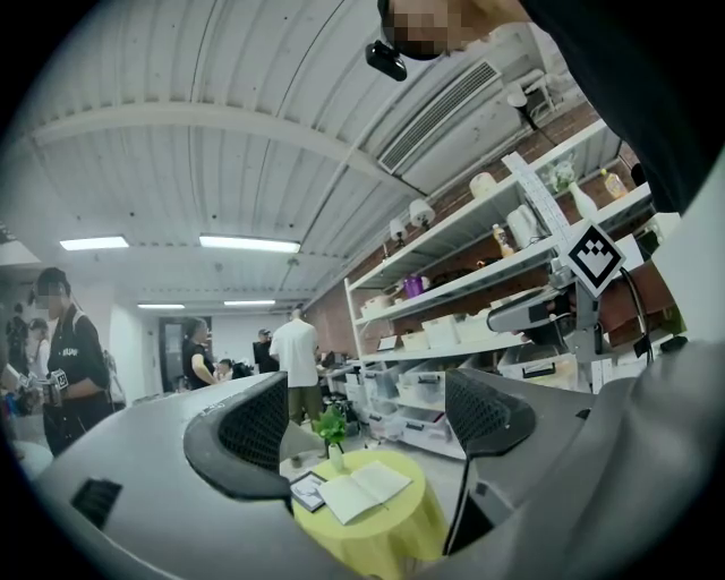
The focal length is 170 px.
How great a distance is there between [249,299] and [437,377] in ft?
14.190

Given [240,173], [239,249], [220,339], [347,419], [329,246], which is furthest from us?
[220,339]

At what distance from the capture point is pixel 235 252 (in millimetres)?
2310

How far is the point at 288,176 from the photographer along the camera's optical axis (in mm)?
1496

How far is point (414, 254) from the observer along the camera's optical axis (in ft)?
4.884

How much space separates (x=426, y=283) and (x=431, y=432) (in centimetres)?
124.3

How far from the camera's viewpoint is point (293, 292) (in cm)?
461.3

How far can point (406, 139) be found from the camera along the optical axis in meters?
1.153

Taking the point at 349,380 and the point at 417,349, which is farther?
the point at 349,380

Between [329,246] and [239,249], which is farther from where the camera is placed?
[329,246]

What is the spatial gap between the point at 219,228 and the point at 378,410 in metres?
3.067

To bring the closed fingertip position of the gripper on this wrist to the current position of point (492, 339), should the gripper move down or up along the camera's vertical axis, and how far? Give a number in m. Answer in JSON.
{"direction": "down", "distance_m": 0.247}

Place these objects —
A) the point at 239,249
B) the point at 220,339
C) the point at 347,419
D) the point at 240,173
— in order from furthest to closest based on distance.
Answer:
the point at 220,339 → the point at 239,249 → the point at 347,419 → the point at 240,173

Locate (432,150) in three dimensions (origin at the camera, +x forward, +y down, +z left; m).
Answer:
(1.212, -1.225, -0.563)

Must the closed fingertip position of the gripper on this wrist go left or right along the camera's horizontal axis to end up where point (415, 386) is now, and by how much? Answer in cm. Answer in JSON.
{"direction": "right", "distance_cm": 35.6}

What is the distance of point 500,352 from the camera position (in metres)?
1.159

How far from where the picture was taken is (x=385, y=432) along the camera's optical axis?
4.544 feet

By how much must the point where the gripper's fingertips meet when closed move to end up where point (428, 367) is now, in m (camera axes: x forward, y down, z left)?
(1.285, 0.644, -0.530)

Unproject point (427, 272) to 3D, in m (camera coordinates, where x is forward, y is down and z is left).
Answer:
(1.922, -0.194, -0.691)

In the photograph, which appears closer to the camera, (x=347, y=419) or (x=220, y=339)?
(x=347, y=419)

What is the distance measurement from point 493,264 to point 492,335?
429mm

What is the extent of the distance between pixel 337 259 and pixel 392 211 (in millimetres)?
1555

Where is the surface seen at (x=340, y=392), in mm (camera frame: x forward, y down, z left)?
(3470, 2319, 616)

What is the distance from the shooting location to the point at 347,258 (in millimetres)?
3503

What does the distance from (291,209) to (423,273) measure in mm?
1808

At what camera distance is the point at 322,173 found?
158.9 cm

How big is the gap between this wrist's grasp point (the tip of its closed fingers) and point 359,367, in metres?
2.540
